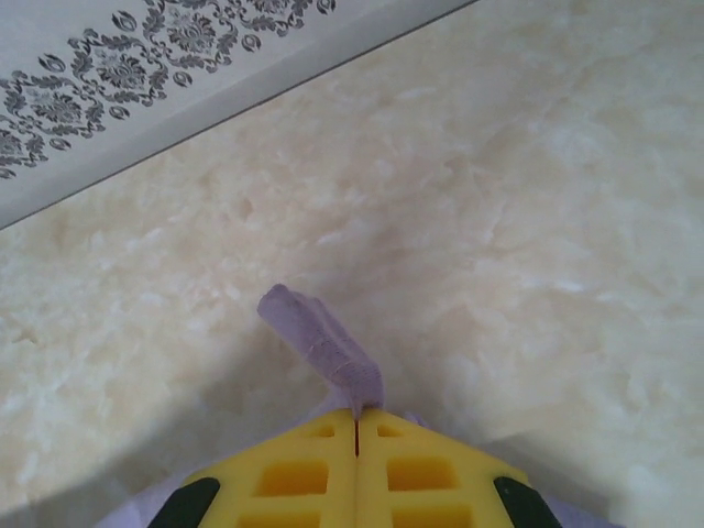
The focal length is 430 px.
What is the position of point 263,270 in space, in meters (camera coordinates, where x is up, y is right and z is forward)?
(-0.001, -0.064, 0.312)

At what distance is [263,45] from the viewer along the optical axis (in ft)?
1.03

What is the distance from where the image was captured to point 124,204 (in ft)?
1.20

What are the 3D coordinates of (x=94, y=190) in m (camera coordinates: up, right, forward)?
(0.069, -0.228, 0.379)

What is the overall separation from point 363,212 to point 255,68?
144 millimetres

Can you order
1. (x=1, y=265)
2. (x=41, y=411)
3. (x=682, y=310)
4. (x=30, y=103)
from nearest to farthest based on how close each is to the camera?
1. (x=682, y=310)
2. (x=30, y=103)
3. (x=41, y=411)
4. (x=1, y=265)

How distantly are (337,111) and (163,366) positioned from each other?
0.23 meters

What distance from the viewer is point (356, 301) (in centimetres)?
28.6

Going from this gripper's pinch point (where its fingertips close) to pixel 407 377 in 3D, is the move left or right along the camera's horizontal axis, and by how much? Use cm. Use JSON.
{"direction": "right", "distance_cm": 3.3}

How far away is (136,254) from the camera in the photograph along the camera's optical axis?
34.9 centimetres

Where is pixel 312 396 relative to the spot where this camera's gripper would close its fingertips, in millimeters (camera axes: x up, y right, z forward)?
(-48, -26, 187)

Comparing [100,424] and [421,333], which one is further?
[100,424]

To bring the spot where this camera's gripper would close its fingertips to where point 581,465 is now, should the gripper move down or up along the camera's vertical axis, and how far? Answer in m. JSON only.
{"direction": "down", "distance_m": 0.070}

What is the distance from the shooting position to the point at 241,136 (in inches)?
13.57

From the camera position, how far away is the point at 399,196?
11.58 inches

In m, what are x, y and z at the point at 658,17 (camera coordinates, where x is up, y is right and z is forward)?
(0.159, 0.193, 0.270)

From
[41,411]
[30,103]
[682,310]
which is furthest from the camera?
[41,411]

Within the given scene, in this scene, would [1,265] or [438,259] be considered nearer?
[438,259]

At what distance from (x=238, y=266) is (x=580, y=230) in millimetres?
229

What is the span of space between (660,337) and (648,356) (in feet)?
0.04

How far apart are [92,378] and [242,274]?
149mm

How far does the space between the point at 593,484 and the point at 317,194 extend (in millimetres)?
243

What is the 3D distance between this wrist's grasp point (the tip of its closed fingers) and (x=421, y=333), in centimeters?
18.1

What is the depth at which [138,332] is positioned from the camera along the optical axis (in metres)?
0.33

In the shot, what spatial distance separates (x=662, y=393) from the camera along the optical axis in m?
0.23

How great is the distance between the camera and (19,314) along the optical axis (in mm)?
373

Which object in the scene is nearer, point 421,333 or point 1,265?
point 421,333
